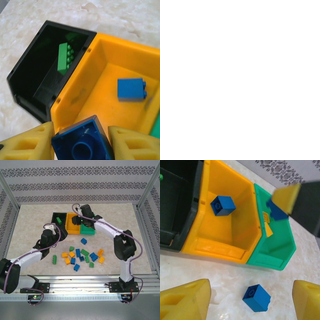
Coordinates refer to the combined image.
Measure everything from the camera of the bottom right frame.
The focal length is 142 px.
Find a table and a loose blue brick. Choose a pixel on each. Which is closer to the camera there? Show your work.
Table: pixel (174, 262), depth ≈ 21.4 cm
Loose blue brick: pixel (256, 297), depth ≈ 25.4 cm
Compare the depths: 21.4 < 25.4
Answer: table
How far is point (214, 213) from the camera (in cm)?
30.5
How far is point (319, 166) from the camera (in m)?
0.556
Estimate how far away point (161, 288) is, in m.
0.190
